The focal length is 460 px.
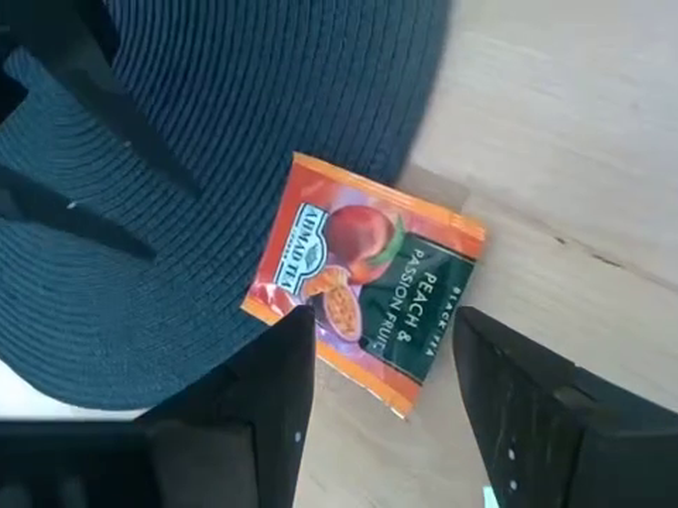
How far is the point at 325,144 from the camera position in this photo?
165 mm

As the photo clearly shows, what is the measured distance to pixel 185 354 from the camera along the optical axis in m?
0.201

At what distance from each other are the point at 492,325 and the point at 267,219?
0.109 meters

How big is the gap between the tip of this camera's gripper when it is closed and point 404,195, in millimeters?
54

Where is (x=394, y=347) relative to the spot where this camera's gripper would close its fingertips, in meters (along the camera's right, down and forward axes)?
(0.005, 0.012, 0.039)

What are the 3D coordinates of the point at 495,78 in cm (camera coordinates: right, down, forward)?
(4.8, -5.4, 13.8)

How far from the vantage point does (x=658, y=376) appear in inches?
4.65

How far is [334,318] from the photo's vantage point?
15.9cm

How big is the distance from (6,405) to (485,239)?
0.951 feet

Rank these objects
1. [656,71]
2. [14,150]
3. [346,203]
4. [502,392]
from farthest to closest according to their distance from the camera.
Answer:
1. [14,150]
2. [346,203]
3. [656,71]
4. [502,392]

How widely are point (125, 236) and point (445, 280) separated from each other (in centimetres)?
10.8

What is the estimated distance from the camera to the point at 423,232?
5.66 inches

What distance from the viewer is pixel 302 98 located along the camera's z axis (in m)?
0.169

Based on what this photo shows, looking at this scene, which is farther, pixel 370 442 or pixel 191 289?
pixel 191 289

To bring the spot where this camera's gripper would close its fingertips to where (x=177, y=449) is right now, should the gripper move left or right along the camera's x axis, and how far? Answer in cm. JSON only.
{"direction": "left", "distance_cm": 2.6}

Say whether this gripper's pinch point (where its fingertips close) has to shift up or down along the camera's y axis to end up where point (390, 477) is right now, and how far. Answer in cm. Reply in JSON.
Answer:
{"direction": "down", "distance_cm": 5.9}

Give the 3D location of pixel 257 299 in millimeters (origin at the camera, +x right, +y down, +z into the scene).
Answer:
(-31, 18, 177)

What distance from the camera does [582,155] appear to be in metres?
0.126

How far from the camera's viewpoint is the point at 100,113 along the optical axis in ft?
0.472

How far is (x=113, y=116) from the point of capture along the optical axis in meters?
0.146

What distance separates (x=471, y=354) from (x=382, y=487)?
0.093m

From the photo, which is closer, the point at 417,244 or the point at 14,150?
the point at 417,244

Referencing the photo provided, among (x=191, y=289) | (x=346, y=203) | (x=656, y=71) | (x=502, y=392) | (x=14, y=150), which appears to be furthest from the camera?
(x=14, y=150)

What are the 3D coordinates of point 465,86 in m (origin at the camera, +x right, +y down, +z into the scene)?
(0.040, -0.053, 0.142)

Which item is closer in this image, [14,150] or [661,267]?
[661,267]

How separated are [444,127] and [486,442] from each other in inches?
3.85

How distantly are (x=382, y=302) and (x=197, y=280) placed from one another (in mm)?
89
